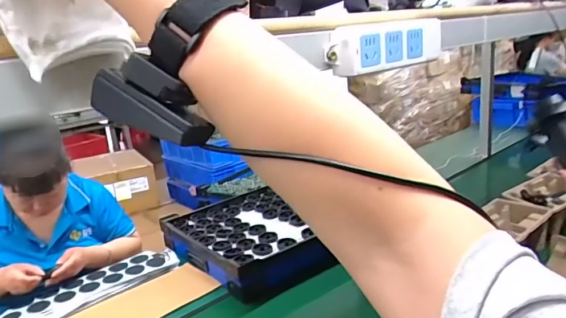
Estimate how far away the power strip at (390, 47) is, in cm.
50.1
